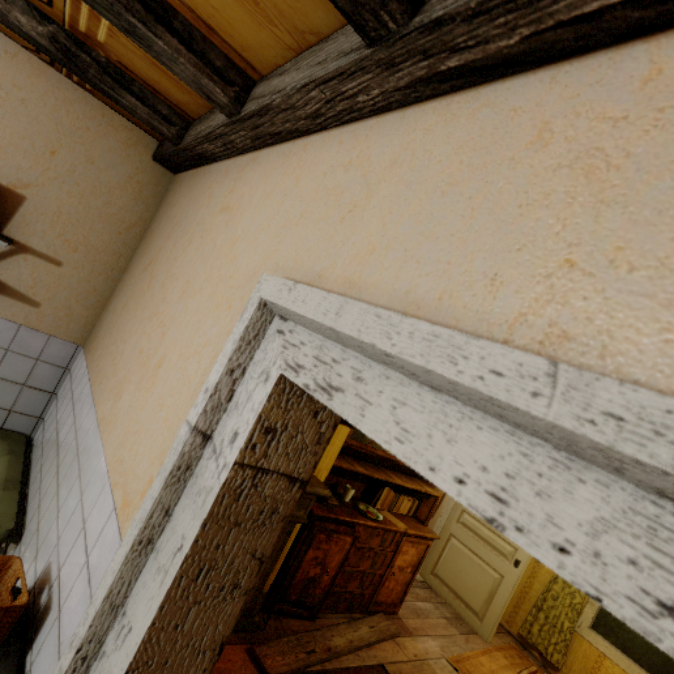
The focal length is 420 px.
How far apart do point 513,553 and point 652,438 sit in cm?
570

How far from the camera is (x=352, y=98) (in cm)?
105

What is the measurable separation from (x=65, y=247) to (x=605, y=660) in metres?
6.72

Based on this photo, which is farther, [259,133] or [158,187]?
[158,187]

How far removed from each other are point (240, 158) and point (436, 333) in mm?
1564

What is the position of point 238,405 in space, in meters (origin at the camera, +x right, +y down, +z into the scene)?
(-0.24, 0.16, 0.99)

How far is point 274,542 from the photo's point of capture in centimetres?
103

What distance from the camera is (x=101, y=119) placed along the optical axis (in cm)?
252

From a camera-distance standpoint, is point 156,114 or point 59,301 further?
point 59,301

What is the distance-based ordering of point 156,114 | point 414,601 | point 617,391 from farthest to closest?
point 414,601 > point 156,114 > point 617,391

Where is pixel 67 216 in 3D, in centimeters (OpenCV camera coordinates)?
(-170, -76, 255)

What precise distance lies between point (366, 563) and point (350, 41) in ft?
14.0

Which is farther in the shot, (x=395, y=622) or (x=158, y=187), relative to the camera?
(x=395, y=622)

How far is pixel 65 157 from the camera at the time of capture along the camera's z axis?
2.47m

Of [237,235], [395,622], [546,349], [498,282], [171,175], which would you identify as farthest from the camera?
[395,622]

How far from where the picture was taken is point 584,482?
436 millimetres

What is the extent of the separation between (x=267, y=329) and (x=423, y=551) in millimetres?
4406

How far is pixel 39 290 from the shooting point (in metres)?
2.57

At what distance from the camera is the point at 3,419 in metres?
2.63

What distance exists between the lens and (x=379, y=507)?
4.49 metres

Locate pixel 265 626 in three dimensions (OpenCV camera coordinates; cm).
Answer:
(-57, 229, 332)

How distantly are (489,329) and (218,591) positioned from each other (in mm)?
864

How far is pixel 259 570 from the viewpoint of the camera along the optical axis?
1.02 m
